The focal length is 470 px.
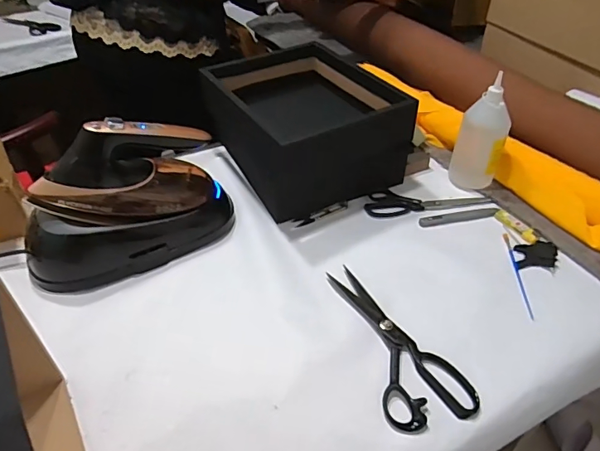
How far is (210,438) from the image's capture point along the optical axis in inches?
19.90

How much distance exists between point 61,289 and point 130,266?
3.82 inches

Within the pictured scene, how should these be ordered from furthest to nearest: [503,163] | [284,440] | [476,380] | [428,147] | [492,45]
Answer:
1. [492,45]
2. [428,147]
3. [503,163]
4. [476,380]
5. [284,440]

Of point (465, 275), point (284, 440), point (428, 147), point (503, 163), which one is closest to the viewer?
point (284, 440)

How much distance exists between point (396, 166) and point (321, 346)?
372mm

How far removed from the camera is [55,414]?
528 millimetres

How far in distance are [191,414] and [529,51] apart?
109.1 cm

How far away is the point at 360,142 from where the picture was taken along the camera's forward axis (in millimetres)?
769

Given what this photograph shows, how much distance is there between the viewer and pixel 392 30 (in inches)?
45.20

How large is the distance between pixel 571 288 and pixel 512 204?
18.8cm

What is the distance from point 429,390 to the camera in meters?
0.54

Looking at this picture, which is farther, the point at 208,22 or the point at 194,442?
the point at 208,22

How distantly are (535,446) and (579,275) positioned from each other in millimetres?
719

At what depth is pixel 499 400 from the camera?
1.743 ft

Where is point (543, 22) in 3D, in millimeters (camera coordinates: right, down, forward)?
(553, -461, 1067)

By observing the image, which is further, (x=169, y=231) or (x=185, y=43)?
(x=185, y=43)

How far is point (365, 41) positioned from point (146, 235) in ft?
2.95

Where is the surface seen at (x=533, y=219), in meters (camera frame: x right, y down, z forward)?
(0.384, -0.010, 0.773)

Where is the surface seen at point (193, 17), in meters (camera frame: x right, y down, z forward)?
(-0.220, -0.428, 0.968)

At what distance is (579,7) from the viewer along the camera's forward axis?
38.70 inches

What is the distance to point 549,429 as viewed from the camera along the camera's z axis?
1.25 meters

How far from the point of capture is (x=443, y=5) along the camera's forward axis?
1366 mm

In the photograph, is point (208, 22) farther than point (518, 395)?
Yes
